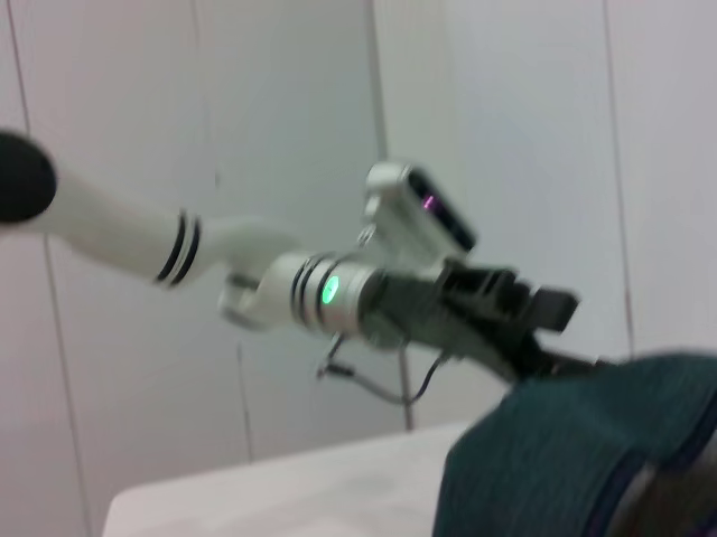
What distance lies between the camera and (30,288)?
4.719 ft

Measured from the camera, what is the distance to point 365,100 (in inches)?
56.85

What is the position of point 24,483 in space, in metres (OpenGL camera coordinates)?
(-0.738, -0.462, -1.479)

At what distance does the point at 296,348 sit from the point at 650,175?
102.9cm

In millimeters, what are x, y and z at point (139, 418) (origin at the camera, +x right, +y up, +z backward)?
(-499, -328, -1504)

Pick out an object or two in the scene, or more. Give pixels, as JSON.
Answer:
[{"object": "bag", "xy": [560, 459]}]

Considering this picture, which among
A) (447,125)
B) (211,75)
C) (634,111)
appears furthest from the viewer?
(211,75)

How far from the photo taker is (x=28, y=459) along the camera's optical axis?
4.842 ft

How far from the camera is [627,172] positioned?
665 millimetres

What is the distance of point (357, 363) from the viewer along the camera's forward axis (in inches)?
61.10

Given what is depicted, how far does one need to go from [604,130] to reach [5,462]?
1396mm

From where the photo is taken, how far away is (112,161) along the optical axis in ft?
4.619

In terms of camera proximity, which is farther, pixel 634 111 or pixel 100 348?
pixel 100 348

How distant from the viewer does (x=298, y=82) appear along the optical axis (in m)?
1.428

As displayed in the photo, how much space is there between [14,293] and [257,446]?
614 mm

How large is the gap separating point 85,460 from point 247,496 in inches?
37.78

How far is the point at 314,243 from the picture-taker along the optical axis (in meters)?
1.492

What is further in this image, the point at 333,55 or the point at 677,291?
the point at 333,55
